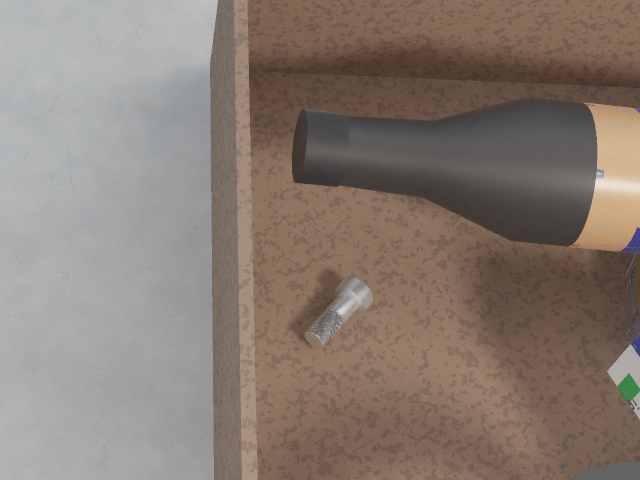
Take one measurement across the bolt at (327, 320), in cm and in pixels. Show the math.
Actual size ≈ 3.4 cm
Edge pixels: (308, 341), (364, 284)
Size in pixels = √((364 − 308)² + (341 − 284)²) = 80 px
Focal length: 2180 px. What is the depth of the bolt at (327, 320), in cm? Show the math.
Depth = focal length × actual size / size in pixels = 2180 × 3.4 / 80 = 92.7 cm
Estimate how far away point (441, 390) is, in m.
0.92
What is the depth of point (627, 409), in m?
0.92
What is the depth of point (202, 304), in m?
0.93
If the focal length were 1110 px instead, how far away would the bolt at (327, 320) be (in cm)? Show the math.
Depth = focal length × actual size / size in pixels = 1110 × 3.4 / 80 = 47.2 cm
